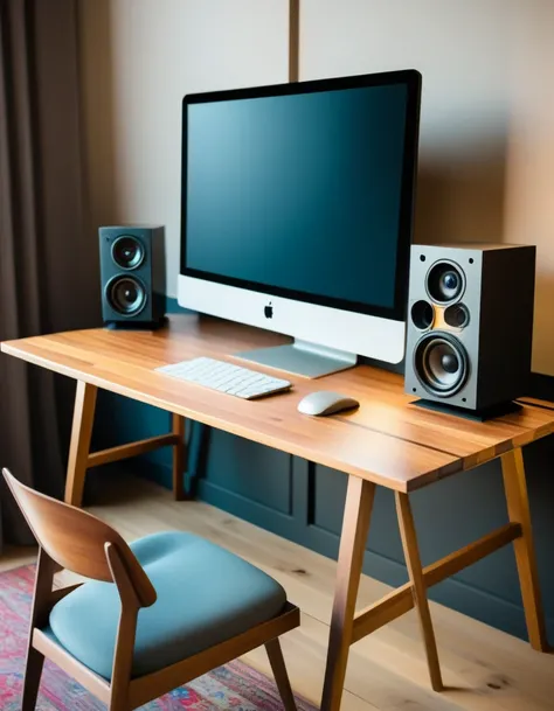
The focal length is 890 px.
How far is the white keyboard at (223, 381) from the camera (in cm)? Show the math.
Edge pixels: (156, 370), (290, 388)
Physical size ≈ 29.3 cm
Apparent size = √((290 - 156)² + (388 - 370)²) = 135 px
Distance from the camera = focal length × physical size / apparent size = 890 × 29.3 / 135 = 193.2 cm
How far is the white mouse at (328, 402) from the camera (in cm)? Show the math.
Edge pixels: (298, 403), (359, 403)
Physical size ≈ 11.7 cm
Apparent size = 359 - 298 = 61 px
Distance from the camera = focal length × physical size / apparent size = 890 × 11.7 / 61 = 170.7 cm
